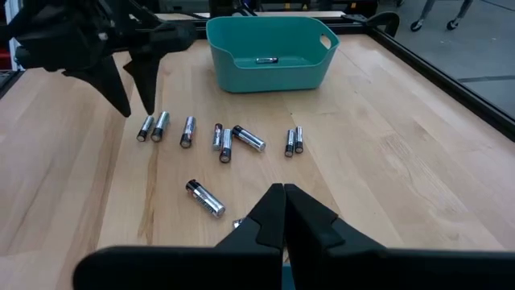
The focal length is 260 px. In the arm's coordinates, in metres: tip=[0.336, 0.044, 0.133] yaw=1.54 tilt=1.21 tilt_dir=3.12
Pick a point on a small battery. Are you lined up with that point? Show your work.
Small battery: at (199, 192)
Going straight down, the gripper lands: below the image
Error right in the image ≈ -0.074 m
Error up in the image ≈ 0.099 m
Image right, in the arm's axes = (cos(yaw), sin(yaw)) = (cos(1.54), sin(1.54)) = (0.031, 1.000)
Image up, in the arm's axes = (-sin(yaw), cos(yaw)) = (-1.000, 0.031)
Move = error right × image right + error up × image up = -0.074 × (0.031, 1.000) + 0.099 × (-1.000, 0.031) = (-0.101, -0.071) m
New position = tip + move = (0.336, 0.044) + (-0.101, -0.071) = (0.235, -0.027) m
Length of the move = √((-0.101)² + (-0.071)²) = 0.123 m
Lined up (within 0.02 m)? 0.123 ≥ 0.02, so no
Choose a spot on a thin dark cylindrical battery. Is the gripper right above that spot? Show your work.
Thin dark cylindrical battery: at (187, 137)
Going straight down, the gripper lands: below the image
Error right in the image ≈ -0.105 m
Error up in the image ≈ 0.184 m
Image right, in the arm's axes = (cos(yaw), sin(yaw)) = (cos(1.54), sin(1.54)) = (0.031, 1.000)
Image up, in the arm's axes = (-sin(yaw), cos(yaw)) = (-1.000, 0.031)
Move = error right × image right + error up × image up = -0.105 × (0.031, 1.000) + 0.184 × (-1.000, 0.031) = (-0.187, -0.099) m
New position = tip + move = (0.336, 0.044) + (-0.187, -0.099) = (0.149, -0.055) m
Length of the move = √((-0.187)² + (-0.099)²) = 0.212 m
Lined up (within 0.02 m)? 0.212 ≥ 0.02, so no
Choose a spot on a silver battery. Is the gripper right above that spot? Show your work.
Silver battery: at (163, 120)
Going straight down, the gripper lands: below the image
Error right in the image ≈ -0.143 m
Error up in the image ≈ 0.216 m
Image right, in the arm's axes = (cos(yaw), sin(yaw)) = (cos(1.54), sin(1.54)) = (0.031, 1.000)
Image up, in the arm's axes = (-sin(yaw), cos(yaw)) = (-1.000, 0.031)
Move = error right × image right + error up × image up = -0.143 × (0.031, 1.000) + 0.216 × (-1.000, 0.031) = (-0.220, -0.136) m
New position = tip + move = (0.336, 0.044) + (-0.220, -0.136) = (0.116, -0.092) m
Length of the move = √((-0.220)² + (-0.136)²) = 0.259 m
Lined up (within 0.02 m)? 0.259 ≥ 0.02, so no
